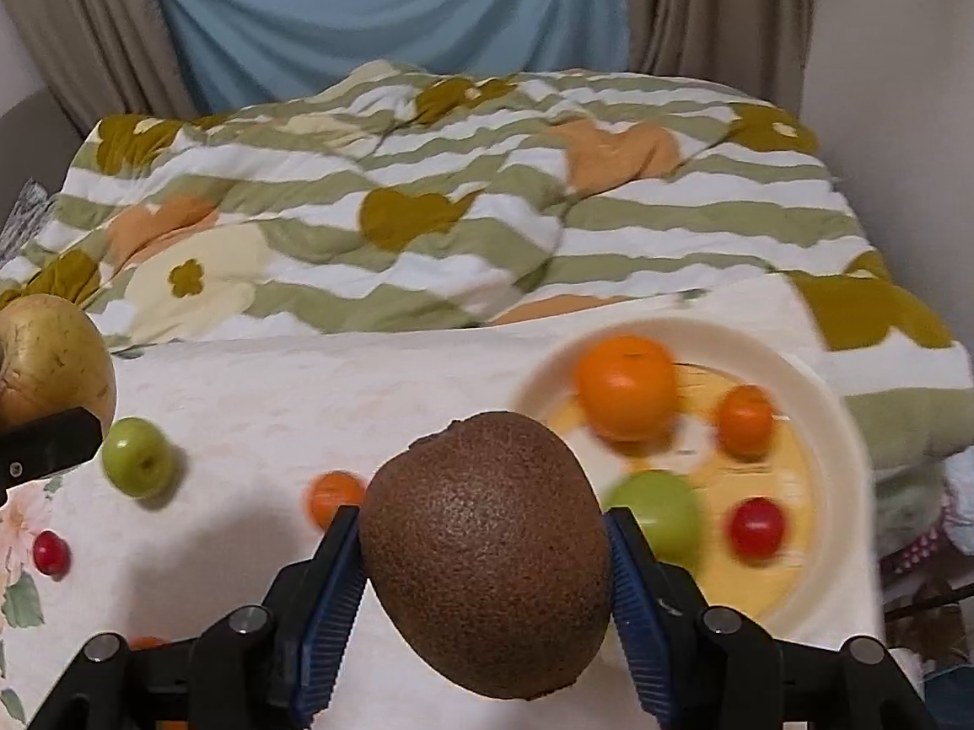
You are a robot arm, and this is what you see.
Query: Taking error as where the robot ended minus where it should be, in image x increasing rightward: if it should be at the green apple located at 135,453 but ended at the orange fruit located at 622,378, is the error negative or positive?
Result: Positive
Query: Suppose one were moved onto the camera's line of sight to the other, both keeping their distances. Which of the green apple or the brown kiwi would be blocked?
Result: The green apple
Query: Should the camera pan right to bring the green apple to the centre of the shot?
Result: No
